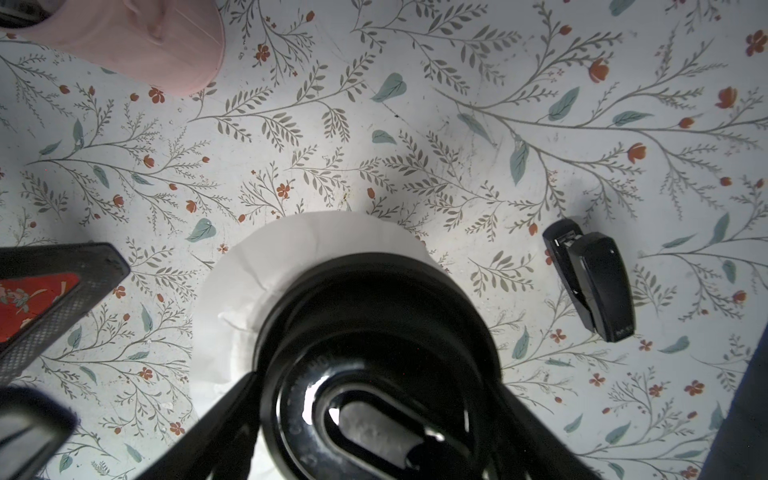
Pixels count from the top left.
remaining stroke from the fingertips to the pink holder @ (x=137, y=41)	0.142 meters.
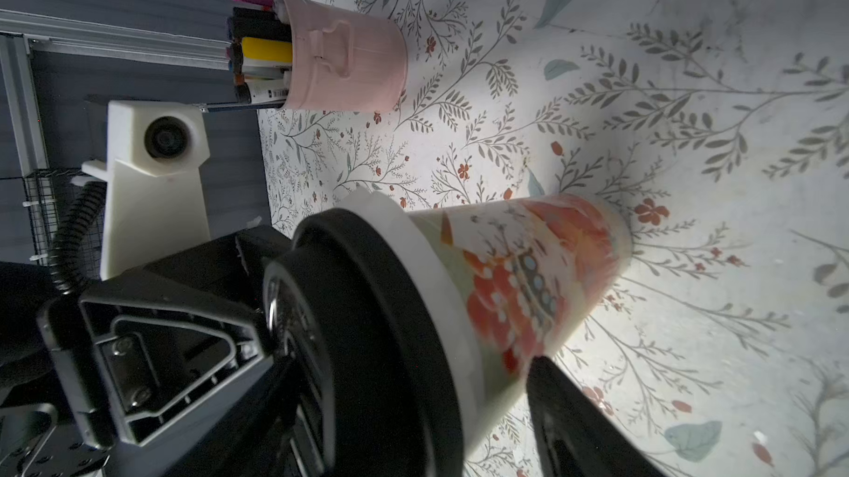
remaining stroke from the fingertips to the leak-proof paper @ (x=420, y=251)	0.006 meters.
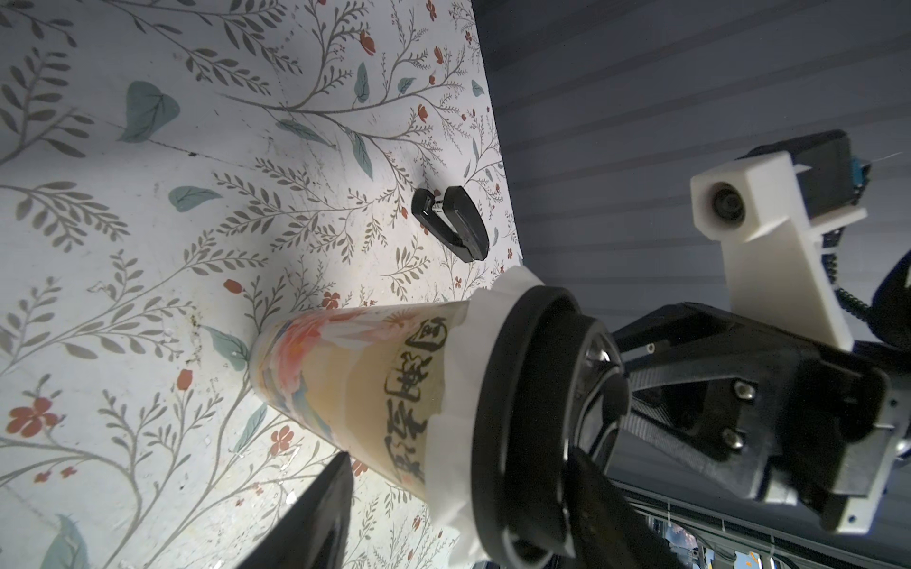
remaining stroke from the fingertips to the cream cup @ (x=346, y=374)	0.033 meters.
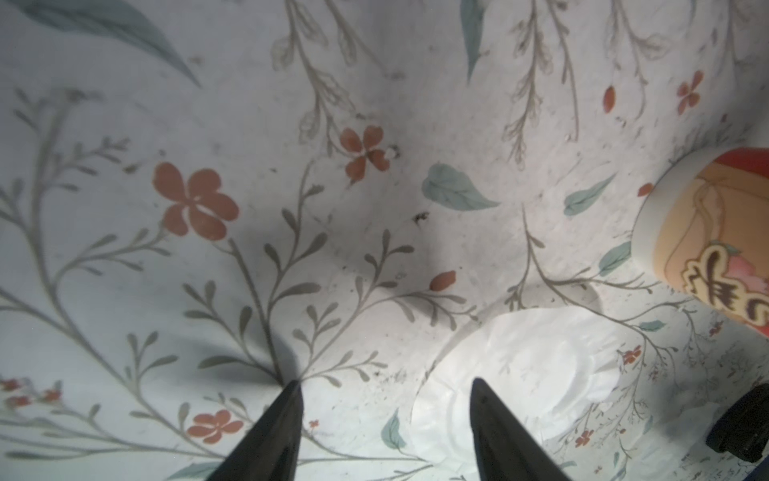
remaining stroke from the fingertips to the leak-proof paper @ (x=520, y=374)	0.035 meters.
